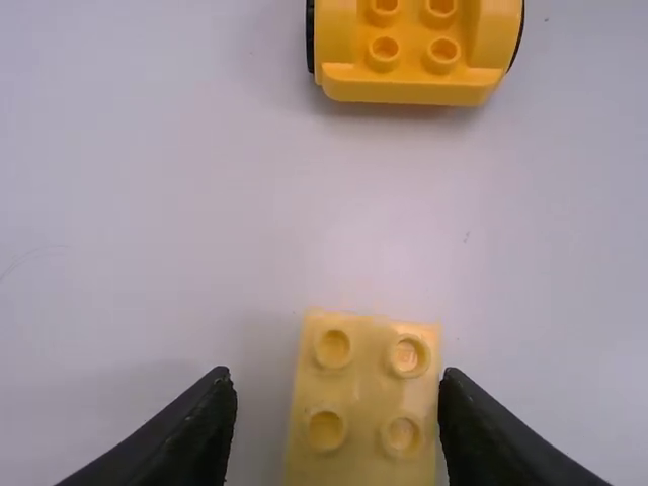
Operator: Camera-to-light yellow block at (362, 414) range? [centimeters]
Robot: The depth is 8.5 cm.
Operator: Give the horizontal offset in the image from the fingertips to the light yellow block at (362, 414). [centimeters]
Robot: It's 0.6 cm to the right.
